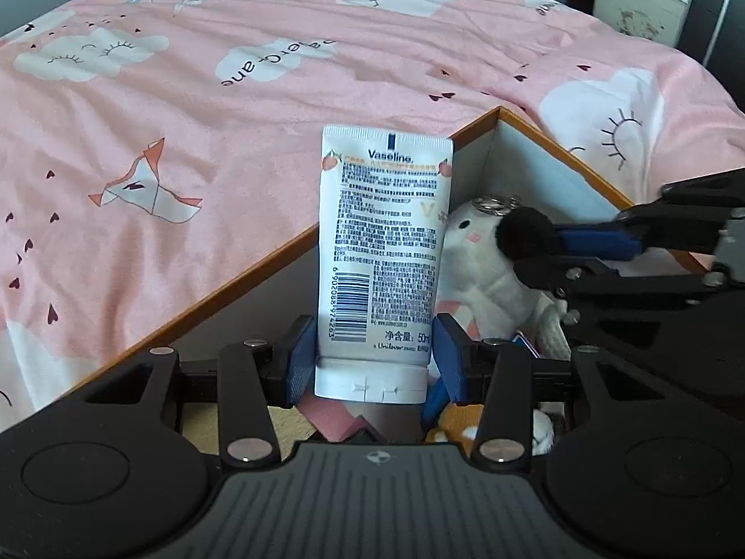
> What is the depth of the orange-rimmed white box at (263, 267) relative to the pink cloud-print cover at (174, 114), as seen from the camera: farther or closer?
closer
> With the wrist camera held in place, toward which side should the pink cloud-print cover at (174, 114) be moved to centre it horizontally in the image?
right
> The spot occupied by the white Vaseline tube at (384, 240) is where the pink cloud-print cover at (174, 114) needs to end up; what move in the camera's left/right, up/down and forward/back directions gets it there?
right: 216 millimetres, then down: 119 millimetres, then back: 249 millimetres
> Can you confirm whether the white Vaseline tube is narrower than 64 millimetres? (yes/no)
yes
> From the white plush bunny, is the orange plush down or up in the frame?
down
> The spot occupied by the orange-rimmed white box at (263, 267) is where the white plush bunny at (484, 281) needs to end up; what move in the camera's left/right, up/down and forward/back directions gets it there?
left: 101 millimetres, then up: 12 millimetres, then back: 45 millimetres
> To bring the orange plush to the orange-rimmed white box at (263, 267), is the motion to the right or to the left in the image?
left
